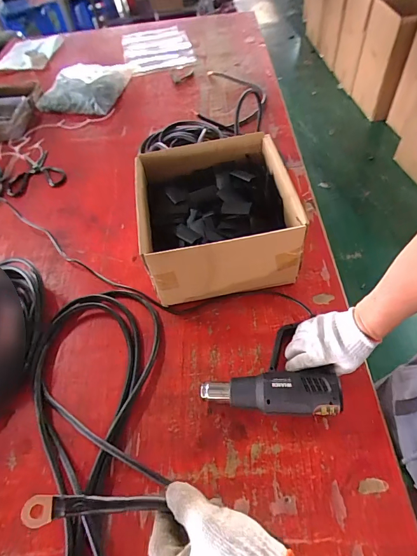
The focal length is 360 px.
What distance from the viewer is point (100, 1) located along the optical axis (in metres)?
2.279

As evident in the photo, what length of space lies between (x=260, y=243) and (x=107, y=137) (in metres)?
0.782

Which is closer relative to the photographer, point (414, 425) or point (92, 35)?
point (414, 425)

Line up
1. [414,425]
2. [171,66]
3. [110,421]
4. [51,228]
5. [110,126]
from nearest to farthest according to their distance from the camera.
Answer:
[414,425] < [110,421] < [51,228] < [110,126] < [171,66]

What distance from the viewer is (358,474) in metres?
0.568

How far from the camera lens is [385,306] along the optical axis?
1.724ft

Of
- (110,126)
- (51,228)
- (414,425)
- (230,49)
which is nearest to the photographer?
(414,425)

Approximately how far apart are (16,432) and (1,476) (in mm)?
72

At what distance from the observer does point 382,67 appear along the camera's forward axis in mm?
2156

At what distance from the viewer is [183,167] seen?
84.0 cm

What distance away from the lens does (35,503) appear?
336 mm

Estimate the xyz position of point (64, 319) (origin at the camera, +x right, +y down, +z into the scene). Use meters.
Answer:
(-0.305, 0.087, 0.755)

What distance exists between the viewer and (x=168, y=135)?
104.7cm

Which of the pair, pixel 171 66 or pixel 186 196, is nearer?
pixel 186 196

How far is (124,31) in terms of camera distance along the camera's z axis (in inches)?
55.50

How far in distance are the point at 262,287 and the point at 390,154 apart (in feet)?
5.822

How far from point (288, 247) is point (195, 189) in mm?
284

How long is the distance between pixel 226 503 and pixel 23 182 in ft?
3.089

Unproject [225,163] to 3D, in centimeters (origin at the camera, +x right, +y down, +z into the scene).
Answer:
(4.1, -27.2, 84.3)

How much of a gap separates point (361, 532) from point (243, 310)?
0.413 metres

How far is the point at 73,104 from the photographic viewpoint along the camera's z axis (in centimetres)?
119.4

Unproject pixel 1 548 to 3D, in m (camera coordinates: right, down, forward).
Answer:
(-0.317, 0.413, 0.546)

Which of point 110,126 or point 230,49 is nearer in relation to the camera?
point 110,126
